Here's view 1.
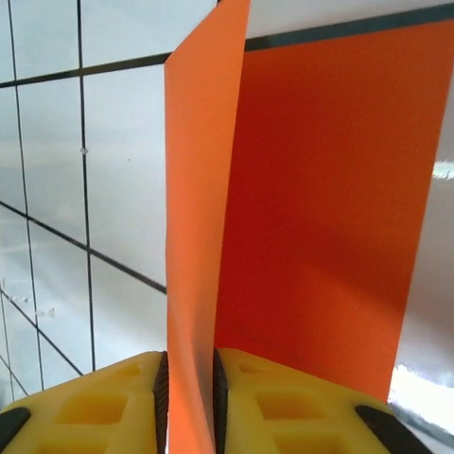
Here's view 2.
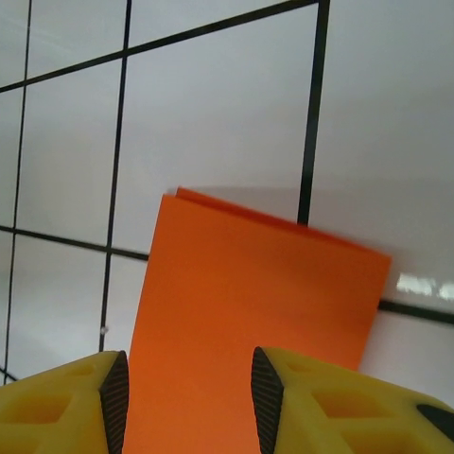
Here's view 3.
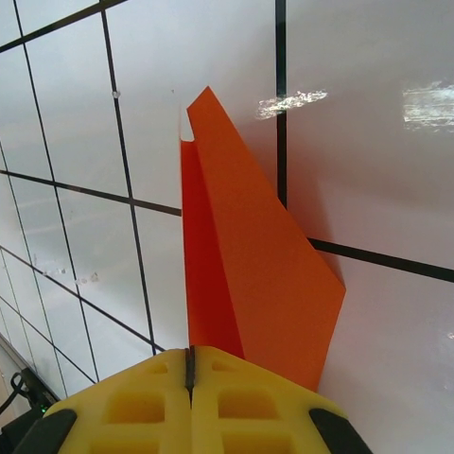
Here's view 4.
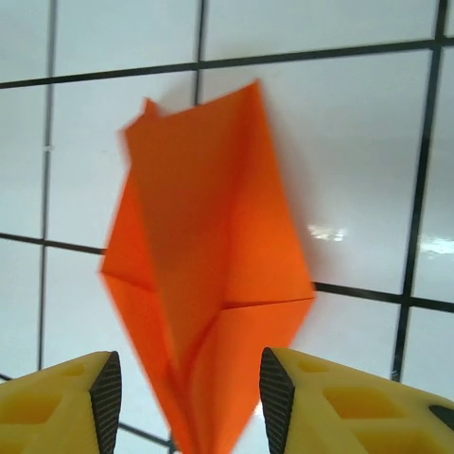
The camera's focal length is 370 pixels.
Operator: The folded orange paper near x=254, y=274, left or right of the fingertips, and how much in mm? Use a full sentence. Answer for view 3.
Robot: I need to move sideways to line up with the folded orange paper near x=254, y=274, and the move is 21 millimeters right.
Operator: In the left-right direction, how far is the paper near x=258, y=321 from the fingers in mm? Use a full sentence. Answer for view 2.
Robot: The off-center distance of the paper near x=258, y=321 from the gripper centerline is 25 millimeters right.
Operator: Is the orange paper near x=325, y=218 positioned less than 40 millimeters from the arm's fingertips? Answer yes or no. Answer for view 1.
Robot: No
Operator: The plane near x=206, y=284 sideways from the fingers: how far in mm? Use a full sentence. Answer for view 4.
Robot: With respect to the gripper tips, the lateral displacement of the plane near x=206, y=284 is 8 millimeters right.
